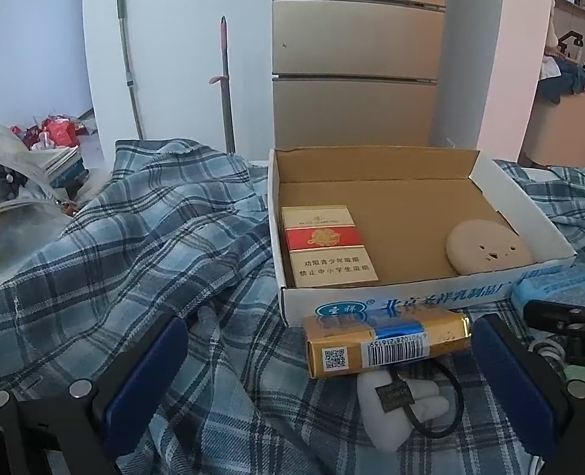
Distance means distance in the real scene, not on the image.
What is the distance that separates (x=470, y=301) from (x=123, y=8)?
163.5 centimetres

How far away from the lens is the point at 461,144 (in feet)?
4.100

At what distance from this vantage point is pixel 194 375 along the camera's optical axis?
188 mm

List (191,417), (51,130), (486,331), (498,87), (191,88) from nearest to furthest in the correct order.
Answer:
(486,331)
(191,417)
(498,87)
(191,88)
(51,130)

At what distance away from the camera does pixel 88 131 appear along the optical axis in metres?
2.678

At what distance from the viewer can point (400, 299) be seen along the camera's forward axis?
0.661ft

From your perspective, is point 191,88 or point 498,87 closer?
point 498,87

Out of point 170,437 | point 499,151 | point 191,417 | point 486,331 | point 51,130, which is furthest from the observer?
point 51,130

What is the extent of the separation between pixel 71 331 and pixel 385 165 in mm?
322

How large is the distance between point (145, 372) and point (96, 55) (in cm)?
169.9

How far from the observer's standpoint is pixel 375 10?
2.579 feet

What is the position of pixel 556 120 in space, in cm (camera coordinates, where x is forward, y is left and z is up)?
(102.2, -107.1, 47.2)

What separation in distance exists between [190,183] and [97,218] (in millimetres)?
110

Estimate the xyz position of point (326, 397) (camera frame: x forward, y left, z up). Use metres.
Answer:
(0.173, -0.017, -0.089)

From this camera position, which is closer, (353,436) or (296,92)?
(353,436)

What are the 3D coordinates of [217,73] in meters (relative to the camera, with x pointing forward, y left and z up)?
(1.347, 0.343, 0.709)

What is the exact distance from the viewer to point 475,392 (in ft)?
0.552

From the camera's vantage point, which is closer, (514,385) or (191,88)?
(514,385)

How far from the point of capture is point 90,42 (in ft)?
3.900

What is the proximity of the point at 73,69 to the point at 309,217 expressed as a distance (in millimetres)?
3389

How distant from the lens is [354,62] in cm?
88.6

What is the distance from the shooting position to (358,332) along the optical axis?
0.523 feet

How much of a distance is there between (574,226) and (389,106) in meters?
0.791
